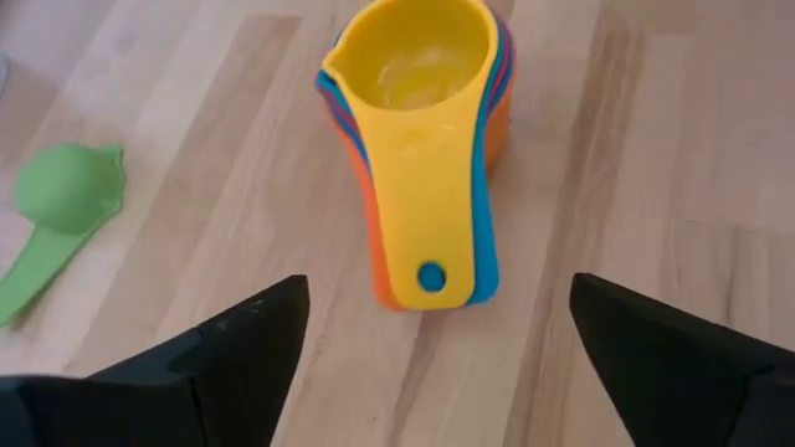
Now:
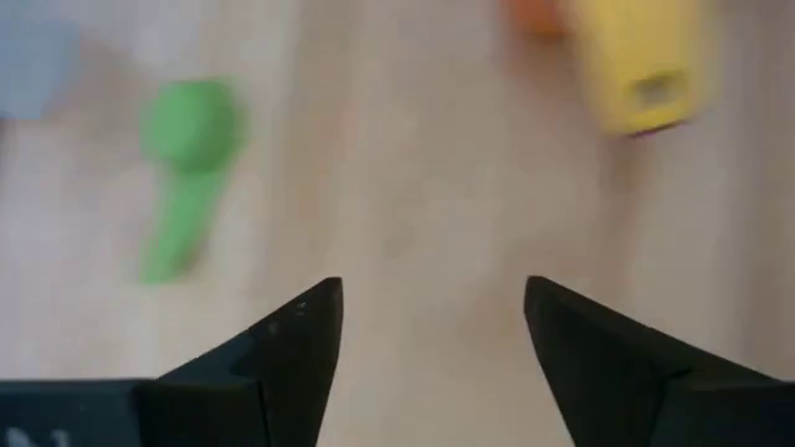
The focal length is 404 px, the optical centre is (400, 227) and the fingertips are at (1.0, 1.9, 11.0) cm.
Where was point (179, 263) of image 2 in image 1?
[18, 322]
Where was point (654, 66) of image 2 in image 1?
[429, 255]
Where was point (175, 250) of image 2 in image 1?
[16, 306]
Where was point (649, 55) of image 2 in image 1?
[427, 244]
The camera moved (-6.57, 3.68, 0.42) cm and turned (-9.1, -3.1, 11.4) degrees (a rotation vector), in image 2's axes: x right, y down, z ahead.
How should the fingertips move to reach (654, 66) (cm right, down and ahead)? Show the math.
In image 1: (429, 255)
Lens distortion: small
With the camera's turn undone = (429, 255) rotated by (9.1, 3.1, -11.4) degrees = (450, 183)
Disparity in x = 450 − 654 = -204 px
Pixels from centre = 450 − 400 = 50 px
Depth = (focal length × move right − pixels from centre × move ahead) ÷ disparity = (404 × (-6.57) − 50 × 0.42) ÷ (-204) = (-2654.28 − 21) ÷ (-204) = -2675.28 ÷ (-204) = 13.1 cm
Right of the camera = (x − centre x) × depth ÷ focal length = (654 − 400) × 13.1 ÷ 404 = 8.2 cm
Down from the camera = (y − centre y) × depth ÷ focal length = (66 − 227) × 13.1 ÷ 404 = -5.2 cm
Offset = (right, down, depth) − fingertips = (8.2, -5.2, 13.1) − (1.0, 1.9, 11.0) = (7.2, -7.1, 2.1) cm
Would closing now pinch that exact spot? no
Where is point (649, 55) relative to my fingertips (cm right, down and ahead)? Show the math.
In image 1: (427, 244)
Lens distortion: small
With the camera's turn undone = (427, 244) rotated by (9.1, 3.1, -11.4) degrees = (446, 172)
Disparity in x = 446 − 649 = -203 px
Pixels from centre = 446 − 400 = 46 px
Depth = (focal length × move right − pixels from centre × move ahead) ÷ disparity = (404 × (-6.57) − 46 × 0.42) ÷ (-203) = (-2654.28 − 19.32) ÷ (-203) = -2673.6 ÷ (-203) = 13.2 cm
Right of the camera = (x − centre x) × depth ÷ focal length = (649 − 400) × 13.2 ÷ 404 = 8.1 cm
Down from the camera = (y − centre y) × depth ÷ focal length = (55 − 227) × 13.2 ÷ 404 = -5.6 cm
Offset = (right, down, depth) − fingertips = (8.1, -5.6, 13.2) − (1.0, 1.9, 11.0) = (7.1, -7.5, 2.2) cm
Would closing now pinch that exact spot? no
